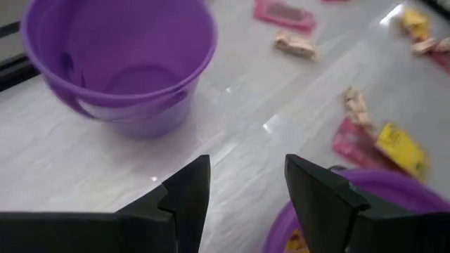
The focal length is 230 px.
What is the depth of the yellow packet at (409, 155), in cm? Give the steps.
True span ≈ 8.1 cm
Opposite edges: (381, 131), (428, 171)
Span in pixels = √((428 − 381)² + (171 − 131)²) = 62 px
Distance from the camera = focal length × true span ÷ span in pixels = 230 × 8.1 ÷ 62 = 30.0 cm
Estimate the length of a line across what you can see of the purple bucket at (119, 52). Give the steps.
True span ≈ 11.1 cm
Opposite edges: (39, 68), (204, 68)
Span in pixels = 204 − 39 = 165 px
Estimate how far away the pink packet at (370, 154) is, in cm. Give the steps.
True span ≈ 8.6 cm
Opposite edges: (338, 132), (391, 169)
Span in pixels = √((391 − 338)² + (169 − 132)²) = 65 px
Distance from the camera = focal length × true span ÷ span in pixels = 230 × 8.6 ÷ 65 = 30.4 cm
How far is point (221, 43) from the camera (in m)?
0.35
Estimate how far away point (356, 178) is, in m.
0.14
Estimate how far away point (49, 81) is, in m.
0.16
